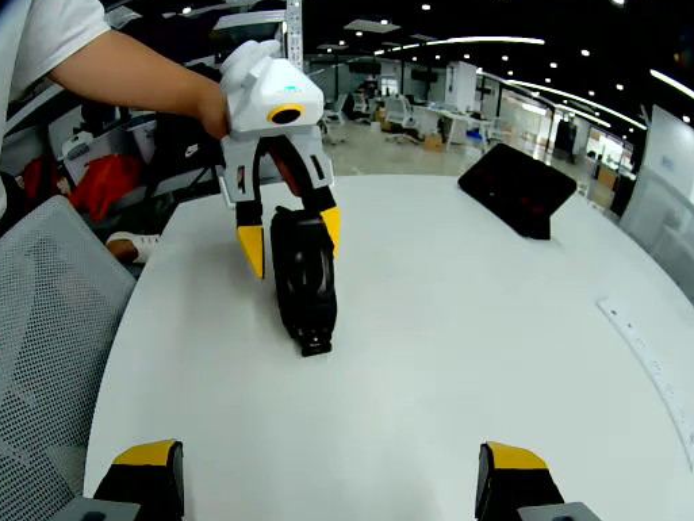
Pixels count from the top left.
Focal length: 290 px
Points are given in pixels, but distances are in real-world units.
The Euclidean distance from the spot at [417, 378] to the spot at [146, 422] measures 208mm.
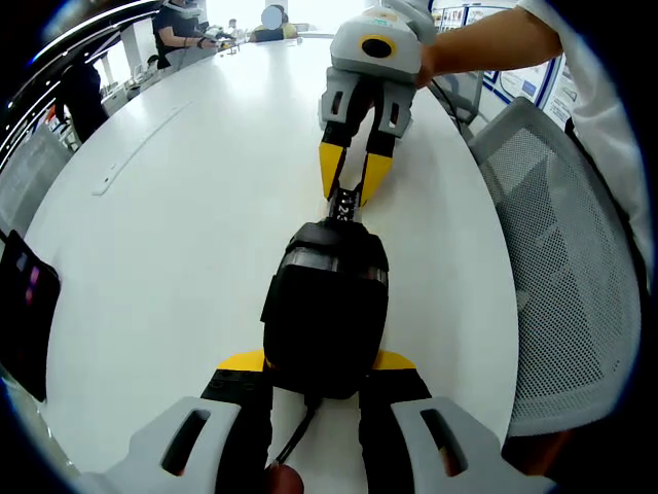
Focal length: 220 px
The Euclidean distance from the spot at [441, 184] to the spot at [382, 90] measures 136mm.
